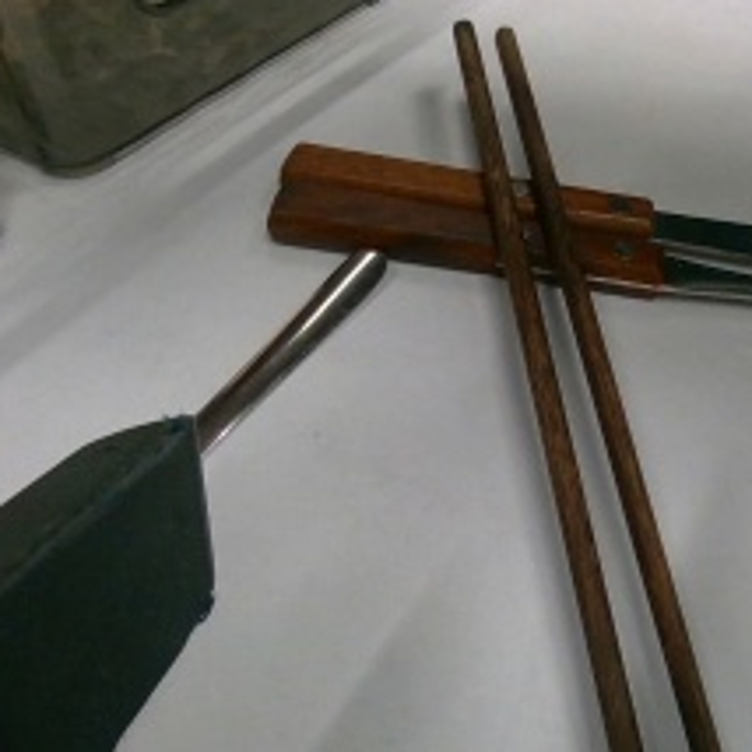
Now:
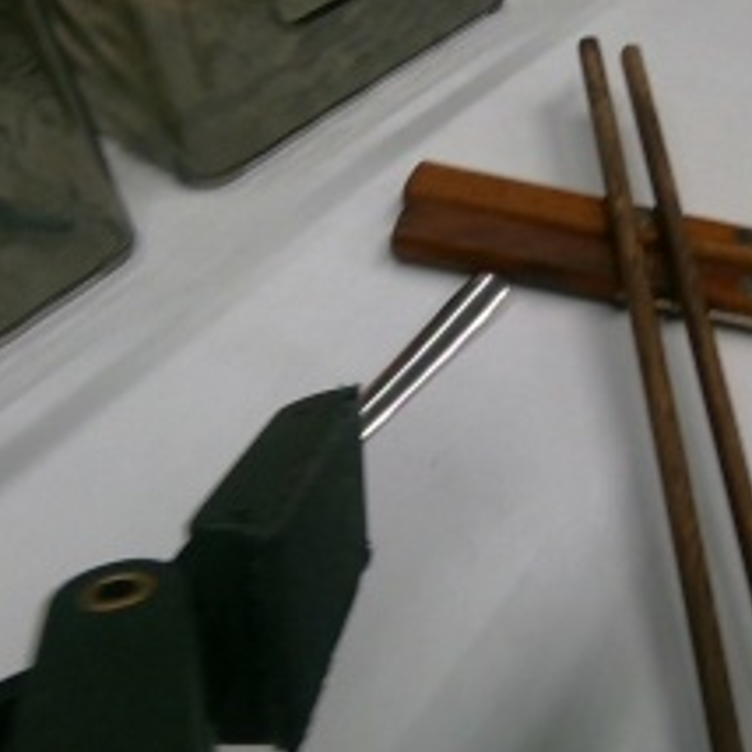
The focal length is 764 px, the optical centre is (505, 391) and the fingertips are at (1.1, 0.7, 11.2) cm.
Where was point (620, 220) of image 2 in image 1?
[496, 192]
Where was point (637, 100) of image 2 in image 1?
[512, 79]
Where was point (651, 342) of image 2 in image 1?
[529, 306]
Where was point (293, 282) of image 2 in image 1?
[168, 267]
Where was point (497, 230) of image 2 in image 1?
[376, 206]
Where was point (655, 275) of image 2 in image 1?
[532, 244]
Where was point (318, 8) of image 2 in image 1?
out of view
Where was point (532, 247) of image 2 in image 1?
[411, 222]
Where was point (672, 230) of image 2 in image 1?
[547, 201]
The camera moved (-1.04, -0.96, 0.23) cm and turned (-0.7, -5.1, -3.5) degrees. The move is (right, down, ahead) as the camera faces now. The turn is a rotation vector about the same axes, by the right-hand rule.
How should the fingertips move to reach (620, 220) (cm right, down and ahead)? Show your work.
Match in image 1: (496, 192)
Lens distortion: small
With the camera's turn undone = (496, 192) rotated by (0.7, 5.1, 3.5) degrees = (577, 183)
Disparity in x = 577 - 620 = -43 px
Pixels from centre = 577 - 505 = 72 px
Depth = (focal length · move right - pixels from centre · move ahead) / disparity = (764 · (-1.04) - 72 · 0.23) / (-43) = (-794.56 - 16.56) / (-43) = -811.12 / (-43) = 18.9 cm
Right of the camera = (x - centre x) · depth / focal length = (620 - 505) · 18.9 / 764 = 2.8 cm
Down from the camera = (y - centre y) · depth / focal length = (220 - 391) · 18.9 / 764 = -4.2 cm
From the fingertips = (right, down, depth) - fingertips = (2.8, -4.2, 18.9) - (1.1, 0.7, 11.2) = (1.7, -4.9, 7.7) cm
Between the fingers? no
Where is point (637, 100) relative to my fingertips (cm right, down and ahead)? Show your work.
Match in image 1: (512, 79)
Lens distortion: small
With the camera's turn undone = (512, 79) rotated by (0.7, 5.1, 3.5) degrees = (600, 69)
Disparity in x = 600 - 637 = -37 px
Pixels from centre = 600 - 505 = 95 px
Depth = (focal length · move right - pixels from centre · move ahead) / disparity = (764 · (-1.04) - 95 · 0.23) / (-37) = (-794.56 - 21.85) / (-37) = -816.41 / (-37) = 22.1 cm
Right of the camera = (x - centre x) · depth / focal length = (637 - 505) · 22.1 / 764 = 3.8 cm
Down from the camera = (y - centre y) · depth / focal length = (100 - 391) · 22.1 / 764 = -8.4 cm
From the fingertips = (right, down, depth) - fingertips = (3.8, -8.4, 22.1) - (1.1, 0.7, 11.2) = (2.7, -9.1, 10.9) cm
Between the fingers? no
